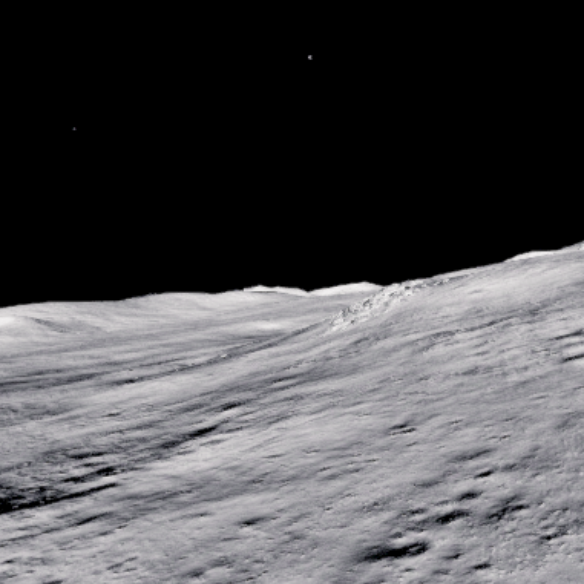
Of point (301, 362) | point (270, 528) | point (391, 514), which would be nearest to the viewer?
point (391, 514)

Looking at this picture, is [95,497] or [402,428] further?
[95,497]

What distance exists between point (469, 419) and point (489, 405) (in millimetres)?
1039

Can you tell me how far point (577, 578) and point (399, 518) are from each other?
378 cm

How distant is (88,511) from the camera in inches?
615

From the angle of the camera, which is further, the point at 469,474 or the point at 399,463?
the point at 399,463

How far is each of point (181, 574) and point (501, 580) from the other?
641 centimetres

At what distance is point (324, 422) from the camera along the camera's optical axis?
18016mm

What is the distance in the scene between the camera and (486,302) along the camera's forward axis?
3105 cm

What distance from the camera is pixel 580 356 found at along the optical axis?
1646 cm

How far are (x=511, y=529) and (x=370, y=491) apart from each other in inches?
149

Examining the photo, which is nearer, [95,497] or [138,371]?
[95,497]

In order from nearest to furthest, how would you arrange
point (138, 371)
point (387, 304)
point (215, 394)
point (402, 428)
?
point (402, 428) < point (215, 394) < point (387, 304) < point (138, 371)

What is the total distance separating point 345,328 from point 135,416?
16923mm

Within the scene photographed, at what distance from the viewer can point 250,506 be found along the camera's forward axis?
42.3ft

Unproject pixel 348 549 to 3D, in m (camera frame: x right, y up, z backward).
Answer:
(1.15, -5.01, -9.66)

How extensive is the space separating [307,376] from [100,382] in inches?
1086

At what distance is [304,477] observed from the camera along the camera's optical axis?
13778 millimetres

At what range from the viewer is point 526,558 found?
779 centimetres

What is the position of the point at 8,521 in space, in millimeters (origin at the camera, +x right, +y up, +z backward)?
(-8561, -7045, -16253)

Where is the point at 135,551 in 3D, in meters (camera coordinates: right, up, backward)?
(-3.56, -6.05, -12.11)

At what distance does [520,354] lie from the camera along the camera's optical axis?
1875cm

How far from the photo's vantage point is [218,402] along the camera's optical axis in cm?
2654
